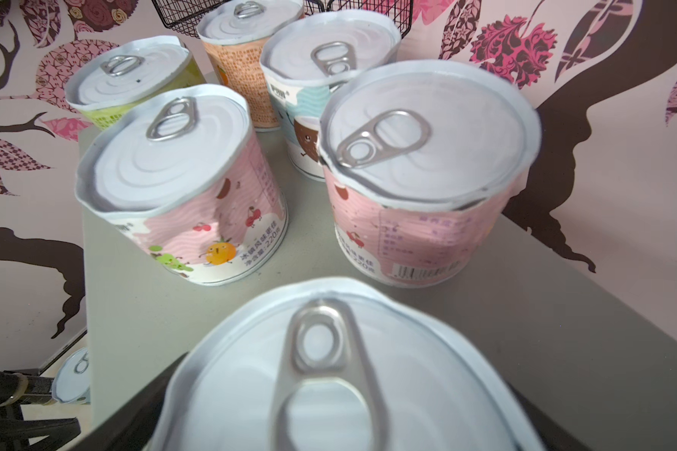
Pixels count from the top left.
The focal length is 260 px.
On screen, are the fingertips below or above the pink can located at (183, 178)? Below.
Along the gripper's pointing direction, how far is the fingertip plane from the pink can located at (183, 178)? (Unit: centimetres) Approximately 3.2 centimeters.
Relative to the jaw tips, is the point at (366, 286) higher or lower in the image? Higher.
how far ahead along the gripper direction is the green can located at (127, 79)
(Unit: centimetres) Approximately 10.8 centimeters.
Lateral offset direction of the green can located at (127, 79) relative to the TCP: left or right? Left.
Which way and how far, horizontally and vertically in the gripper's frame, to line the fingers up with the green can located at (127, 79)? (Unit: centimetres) 11.4 centimeters to the left; 8.7 centimeters up.
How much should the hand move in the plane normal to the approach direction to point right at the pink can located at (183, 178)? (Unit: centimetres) 5.2 centimeters to the left; 5.6 centimeters up.
